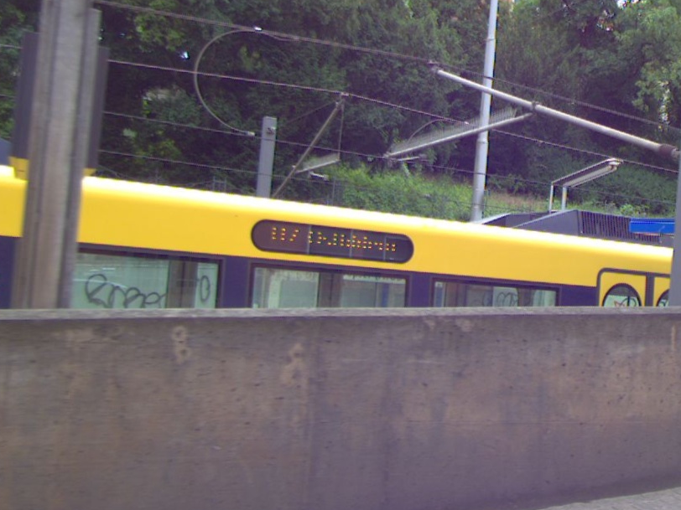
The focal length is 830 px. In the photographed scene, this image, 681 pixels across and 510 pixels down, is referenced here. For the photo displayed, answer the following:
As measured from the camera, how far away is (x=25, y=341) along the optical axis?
11.8 feet

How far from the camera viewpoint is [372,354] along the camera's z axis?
4.09 m

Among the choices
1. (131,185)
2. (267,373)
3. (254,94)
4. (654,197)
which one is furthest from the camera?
(654,197)

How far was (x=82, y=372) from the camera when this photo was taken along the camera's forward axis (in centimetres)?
368

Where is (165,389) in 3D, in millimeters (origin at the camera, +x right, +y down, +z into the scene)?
(-730, 562, 3763)

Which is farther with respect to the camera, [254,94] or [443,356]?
[254,94]

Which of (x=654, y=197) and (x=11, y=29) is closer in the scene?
(x=11, y=29)

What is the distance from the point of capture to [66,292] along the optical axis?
3743mm

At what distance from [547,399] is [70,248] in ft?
8.15

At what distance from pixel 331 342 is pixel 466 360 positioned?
746 mm

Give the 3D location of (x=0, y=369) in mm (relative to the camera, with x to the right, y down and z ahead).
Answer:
(-1304, 437, 3570)

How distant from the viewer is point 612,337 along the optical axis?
183 inches

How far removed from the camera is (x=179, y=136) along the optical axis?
2455 centimetres

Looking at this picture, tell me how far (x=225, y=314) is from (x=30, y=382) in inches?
31.0

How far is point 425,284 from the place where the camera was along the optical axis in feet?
34.3

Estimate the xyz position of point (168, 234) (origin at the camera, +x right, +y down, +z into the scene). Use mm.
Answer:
(-1325, -150, 6980)

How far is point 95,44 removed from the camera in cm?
405

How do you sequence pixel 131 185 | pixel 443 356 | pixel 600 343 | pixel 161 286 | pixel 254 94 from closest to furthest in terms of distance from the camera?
1. pixel 443 356
2. pixel 600 343
3. pixel 131 185
4. pixel 161 286
5. pixel 254 94

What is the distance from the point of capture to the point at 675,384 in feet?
15.8

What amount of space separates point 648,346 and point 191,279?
12.5 feet

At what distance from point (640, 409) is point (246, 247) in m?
3.69

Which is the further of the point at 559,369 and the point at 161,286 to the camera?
the point at 161,286

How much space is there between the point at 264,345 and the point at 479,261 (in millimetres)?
4336
